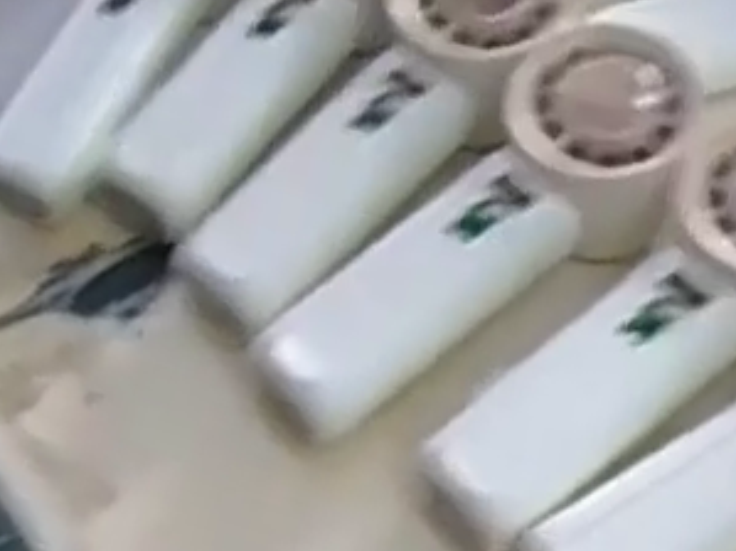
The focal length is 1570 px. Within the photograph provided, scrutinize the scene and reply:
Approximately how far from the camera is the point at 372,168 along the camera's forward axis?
48.6 centimetres

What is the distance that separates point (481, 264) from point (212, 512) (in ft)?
0.346

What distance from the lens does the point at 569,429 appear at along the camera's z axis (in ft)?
1.423

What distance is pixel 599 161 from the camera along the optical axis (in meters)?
0.469

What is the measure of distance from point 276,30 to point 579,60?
0.104m

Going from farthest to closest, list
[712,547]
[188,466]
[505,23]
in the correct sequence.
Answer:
1. [505,23]
2. [188,466]
3. [712,547]

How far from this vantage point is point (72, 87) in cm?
51.1

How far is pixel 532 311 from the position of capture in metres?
0.482

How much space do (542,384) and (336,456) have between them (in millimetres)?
62

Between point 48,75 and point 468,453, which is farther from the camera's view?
point 48,75

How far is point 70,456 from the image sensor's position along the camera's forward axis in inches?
18.02

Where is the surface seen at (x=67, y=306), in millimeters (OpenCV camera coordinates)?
(-93, 9, 493)

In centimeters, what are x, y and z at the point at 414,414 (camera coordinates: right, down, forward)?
(1.4, 4.0, 45.7)

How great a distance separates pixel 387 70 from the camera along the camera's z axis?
50.0 cm

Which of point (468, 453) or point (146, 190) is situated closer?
point (468, 453)

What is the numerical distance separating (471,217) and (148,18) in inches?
5.45

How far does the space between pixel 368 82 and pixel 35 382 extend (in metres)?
0.139

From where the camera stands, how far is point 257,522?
0.441 meters

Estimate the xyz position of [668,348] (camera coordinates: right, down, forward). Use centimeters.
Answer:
(8.5, 2.1, 44.3)

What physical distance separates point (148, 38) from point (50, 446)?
0.479 feet

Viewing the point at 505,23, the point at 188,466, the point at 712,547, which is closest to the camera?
the point at 712,547

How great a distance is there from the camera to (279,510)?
44.3 cm
